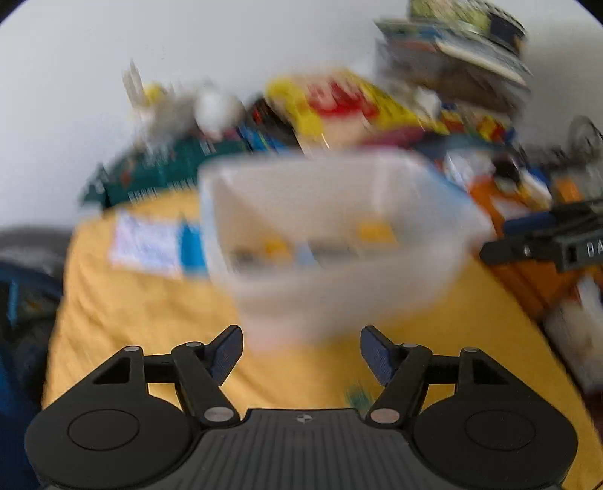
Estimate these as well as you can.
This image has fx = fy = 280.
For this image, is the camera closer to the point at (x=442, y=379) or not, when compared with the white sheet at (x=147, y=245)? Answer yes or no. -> Yes
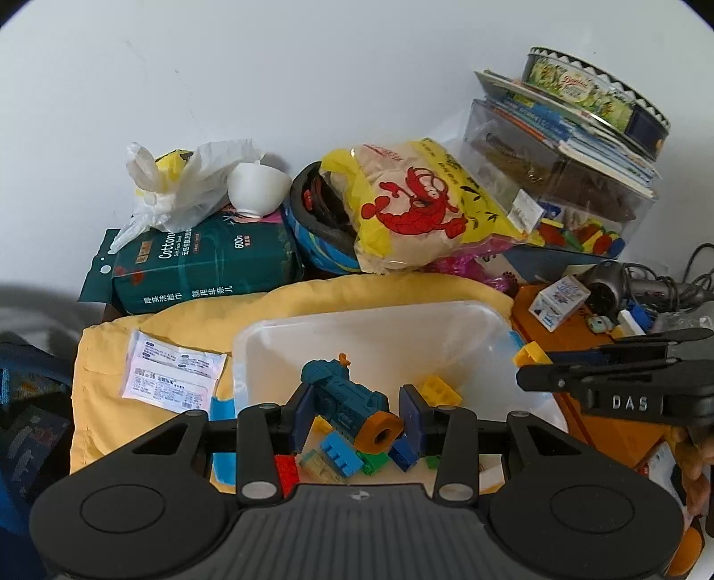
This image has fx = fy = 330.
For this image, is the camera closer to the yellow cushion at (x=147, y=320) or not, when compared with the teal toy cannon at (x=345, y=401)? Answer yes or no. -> No
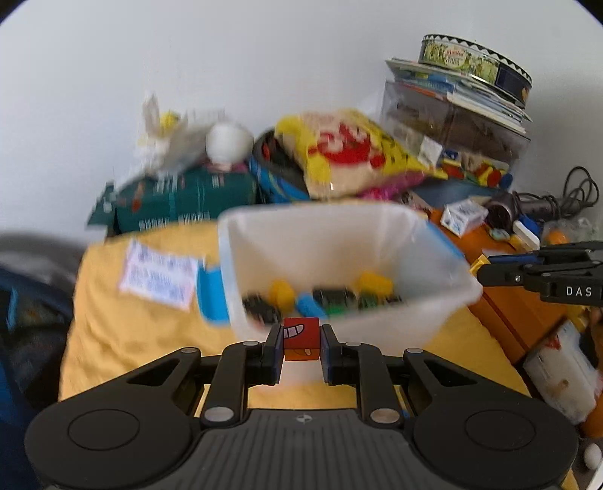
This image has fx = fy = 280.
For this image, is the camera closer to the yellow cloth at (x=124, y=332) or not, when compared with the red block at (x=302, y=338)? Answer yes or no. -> No
